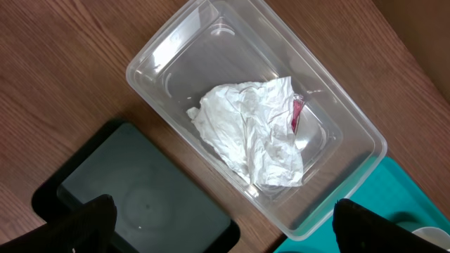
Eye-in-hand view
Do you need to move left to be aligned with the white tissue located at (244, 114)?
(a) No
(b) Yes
(a) No
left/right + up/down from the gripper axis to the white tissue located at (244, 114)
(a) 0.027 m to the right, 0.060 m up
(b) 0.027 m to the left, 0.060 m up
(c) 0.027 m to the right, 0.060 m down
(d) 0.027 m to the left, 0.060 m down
(c) 0.027 m to the right, 0.060 m down
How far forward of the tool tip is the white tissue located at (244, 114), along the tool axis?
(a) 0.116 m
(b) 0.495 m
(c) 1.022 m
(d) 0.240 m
(d) 0.240 m
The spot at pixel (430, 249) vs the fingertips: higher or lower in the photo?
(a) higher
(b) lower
(b) lower
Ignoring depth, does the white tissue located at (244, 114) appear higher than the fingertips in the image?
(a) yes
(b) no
(a) yes
